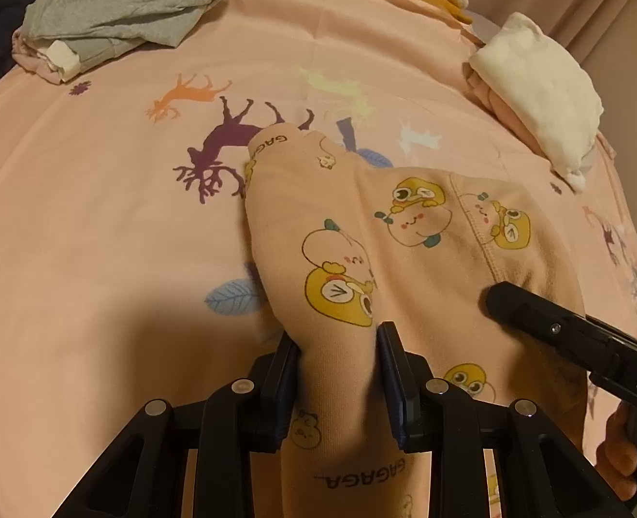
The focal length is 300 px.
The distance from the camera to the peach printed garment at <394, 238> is 16cm.
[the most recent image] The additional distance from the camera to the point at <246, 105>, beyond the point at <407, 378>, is 14cm.
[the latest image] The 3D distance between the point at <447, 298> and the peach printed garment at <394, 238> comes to 4cm.
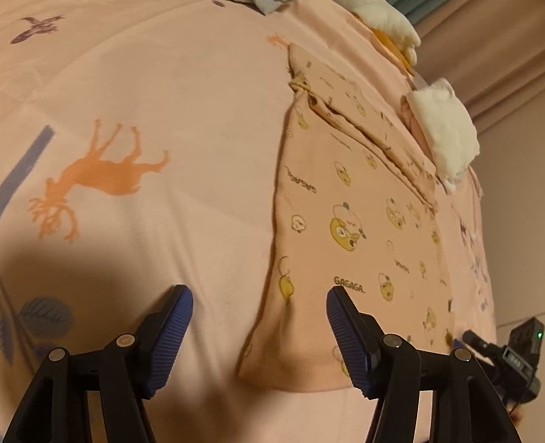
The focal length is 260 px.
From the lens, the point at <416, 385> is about 5cm away.
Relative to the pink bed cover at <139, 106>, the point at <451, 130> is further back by 40cm.
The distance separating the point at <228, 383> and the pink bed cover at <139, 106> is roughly 18cm.
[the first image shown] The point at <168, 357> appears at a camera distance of 12cm.
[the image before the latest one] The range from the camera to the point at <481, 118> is 35cm.
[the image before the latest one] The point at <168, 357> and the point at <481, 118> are 45cm apart.
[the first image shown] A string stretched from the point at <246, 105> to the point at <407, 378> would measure 23cm.
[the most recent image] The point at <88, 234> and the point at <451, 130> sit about 77cm from each other.
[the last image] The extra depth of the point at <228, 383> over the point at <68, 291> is 3cm.
